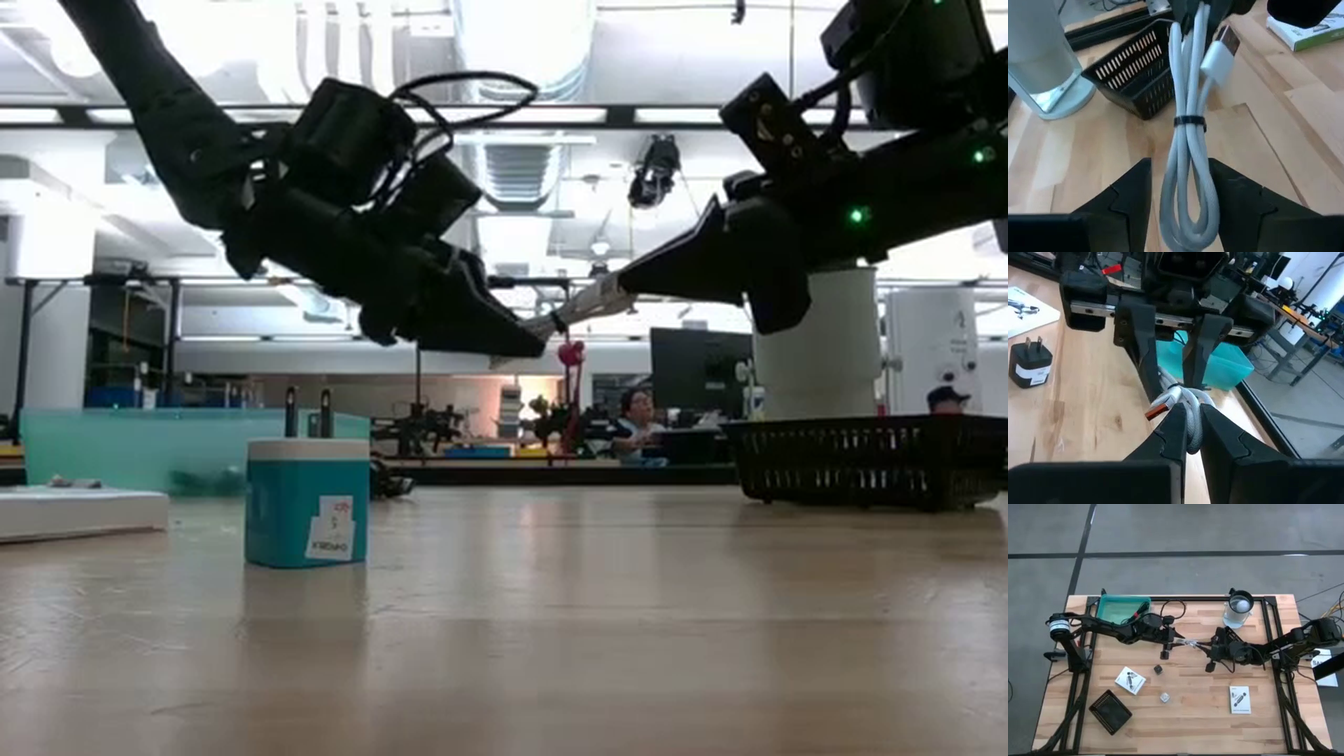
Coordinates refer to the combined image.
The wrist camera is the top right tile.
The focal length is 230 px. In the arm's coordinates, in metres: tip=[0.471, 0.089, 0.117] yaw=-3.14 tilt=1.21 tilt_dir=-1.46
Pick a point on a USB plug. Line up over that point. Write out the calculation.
USB plug: at (1221, 52)
Where the gripper would land: (1179, 167)
Offset right in the picture ≈ 0.031 m
Offset up in the picture ≈ 0.034 m
Picture right, in the arm's axes = (cos(yaw), sin(yaw)) = (cos(-3.14), sin(-3.14)) = (-1.000, -0.002)
Picture up, in the arm's axes = (-sin(yaw), cos(yaw)) = (0.002, -1.000)
Move = offset right · picture right + offset up · picture up = 0.031 · (-1.000, -0.002) + 0.034 · (0.002, -1.000) = (-0.031, -0.034) m
New position = tip + move = (0.471, 0.089) + (-0.031, -0.034) = (0.440, 0.055) m
Distance to move = √((-0.031)² + (-0.034)²) = 0.046 m
Already lined up (within 0.02 m)? 0.046 ≥ 0.02, so no
